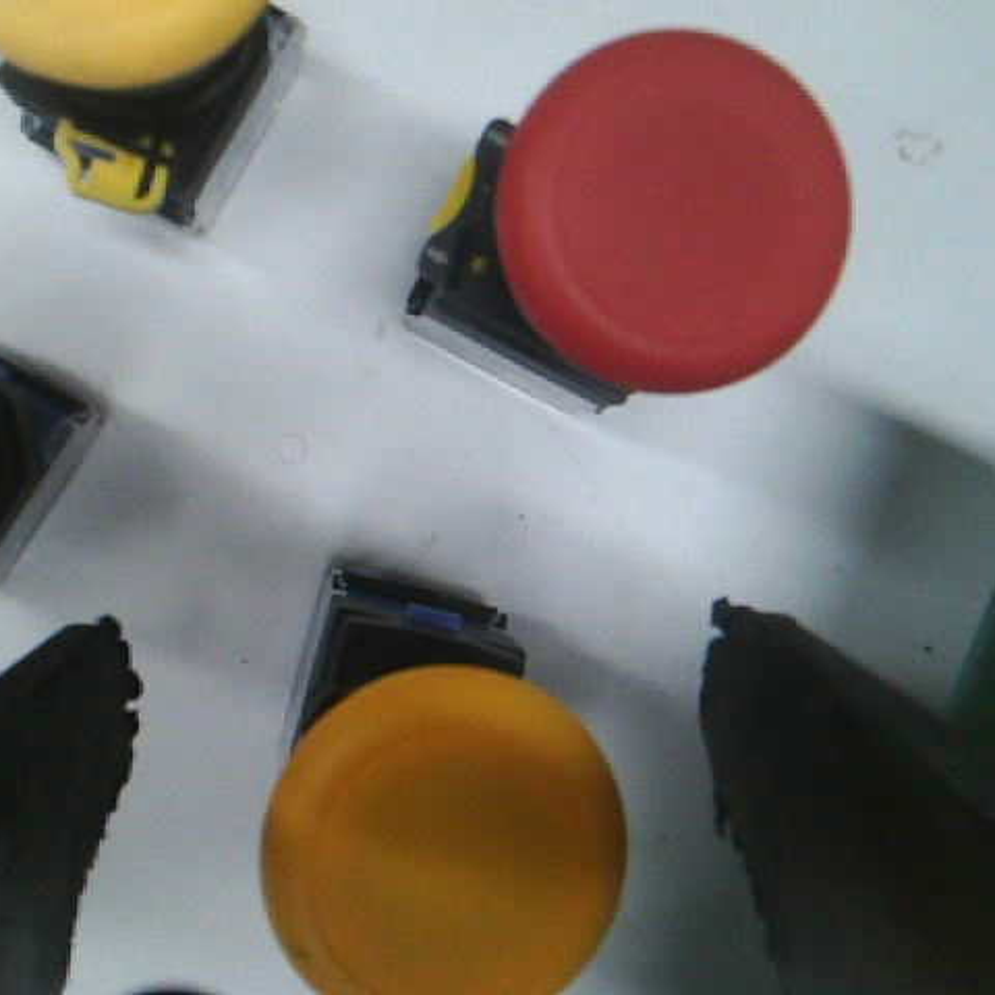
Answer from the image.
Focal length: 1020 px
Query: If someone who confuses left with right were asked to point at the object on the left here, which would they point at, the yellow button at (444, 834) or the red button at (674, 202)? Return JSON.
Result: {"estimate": "the red button"}
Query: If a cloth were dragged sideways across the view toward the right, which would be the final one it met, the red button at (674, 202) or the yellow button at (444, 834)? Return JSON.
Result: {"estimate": "the red button"}
